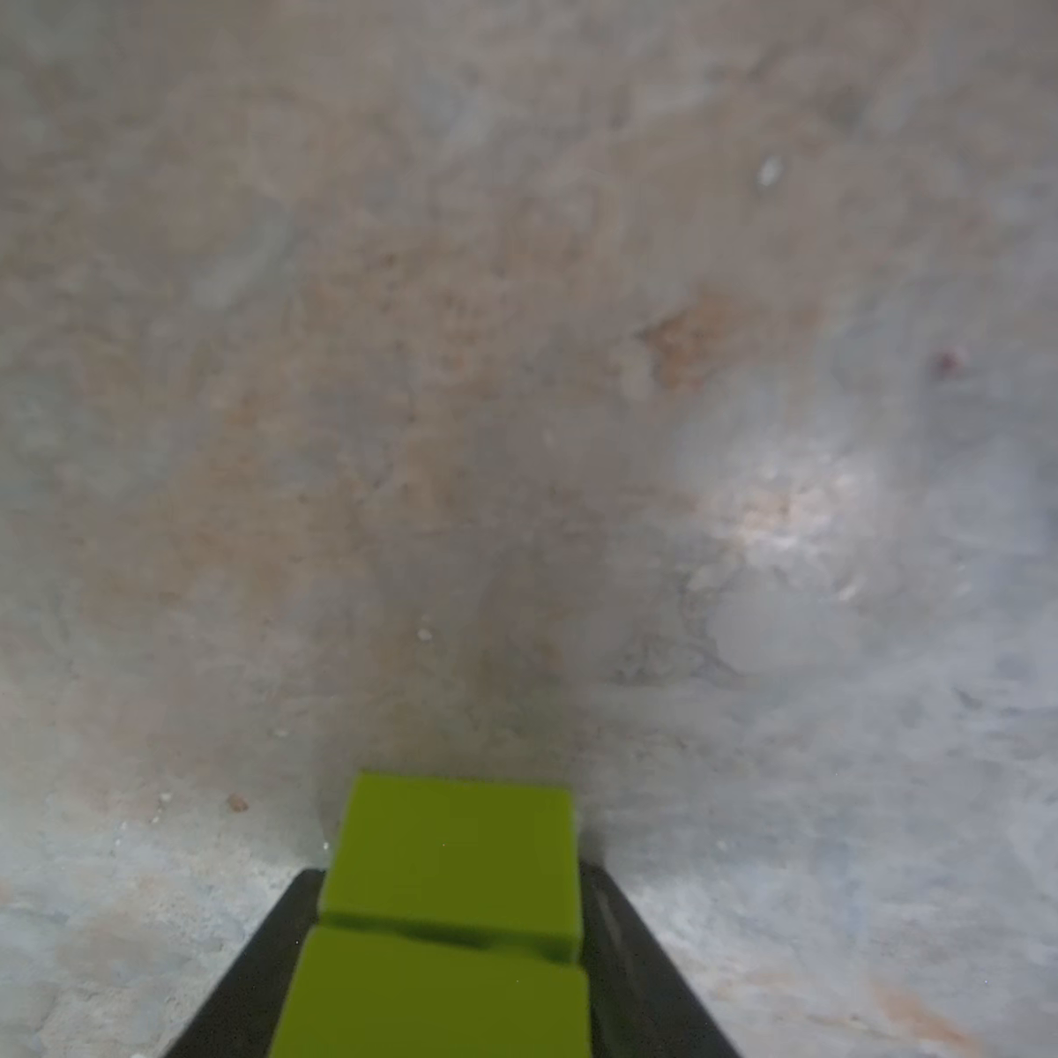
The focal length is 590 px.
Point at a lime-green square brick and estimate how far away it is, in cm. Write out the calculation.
Position in the image: (386, 997)
Edge pixels: (289, 991), (586, 991)
Apparent size = 586 - 289 = 297 px
Actual size ~ 3.3 cm
Distance from the camera = focal length * actual size / apparent size = 590 * 3.3 / 297 = 6.6 cm
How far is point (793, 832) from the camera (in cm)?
7.9
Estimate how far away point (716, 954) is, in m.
0.10
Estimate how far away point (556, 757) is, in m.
0.08
